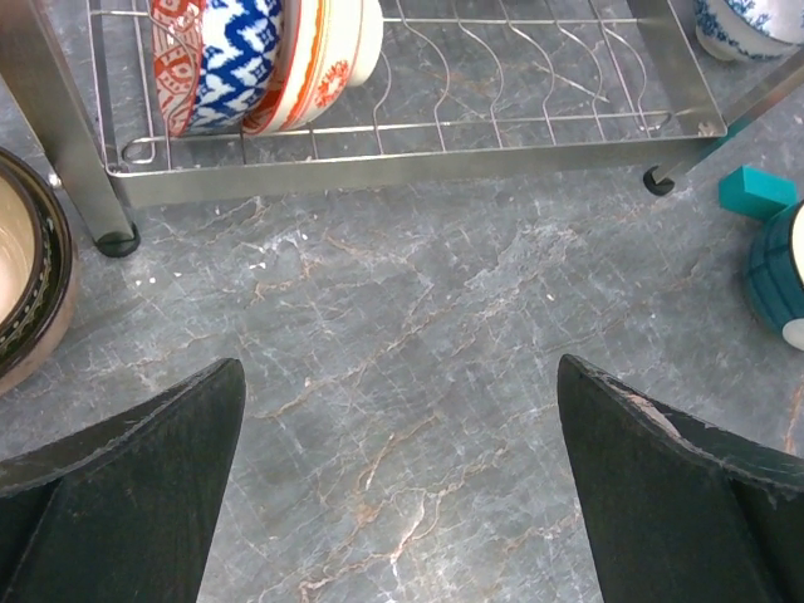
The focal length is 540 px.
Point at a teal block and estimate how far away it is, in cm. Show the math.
Pixel: (758, 194)
Opposite edges: (751, 216), (765, 172)
Size in pixels = √((765 − 751)² + (216 − 172)²) = 46 px
Physical size ≈ 3.4 cm
Depth = focal length × physical size ÷ size in pixels = 540 × 3.4 ÷ 46 = 39.9 cm
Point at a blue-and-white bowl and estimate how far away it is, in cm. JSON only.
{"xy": [750, 30], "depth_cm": 42.7}
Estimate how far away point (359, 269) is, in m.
0.336
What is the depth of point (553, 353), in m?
0.350
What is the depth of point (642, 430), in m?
0.094
